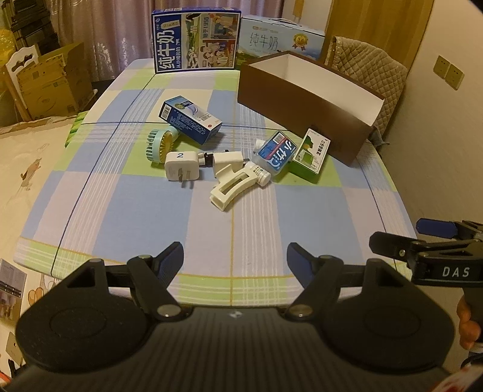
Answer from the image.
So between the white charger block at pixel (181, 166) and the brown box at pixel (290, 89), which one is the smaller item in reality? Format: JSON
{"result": "white charger block"}
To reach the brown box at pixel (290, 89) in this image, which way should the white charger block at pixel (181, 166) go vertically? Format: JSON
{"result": "up"}
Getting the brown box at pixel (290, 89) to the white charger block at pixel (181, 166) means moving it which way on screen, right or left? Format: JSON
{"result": "left"}
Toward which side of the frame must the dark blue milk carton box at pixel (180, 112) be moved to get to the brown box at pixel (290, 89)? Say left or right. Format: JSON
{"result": "right"}
